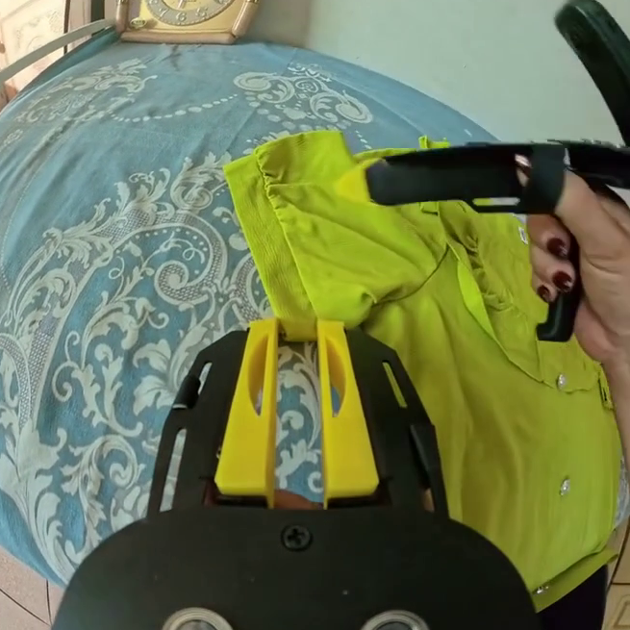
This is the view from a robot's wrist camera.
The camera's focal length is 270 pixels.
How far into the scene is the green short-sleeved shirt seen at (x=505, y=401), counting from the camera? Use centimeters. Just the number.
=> 28.2
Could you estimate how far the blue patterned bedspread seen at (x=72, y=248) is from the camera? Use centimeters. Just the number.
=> 21.0
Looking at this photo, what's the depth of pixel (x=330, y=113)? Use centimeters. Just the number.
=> 44.7
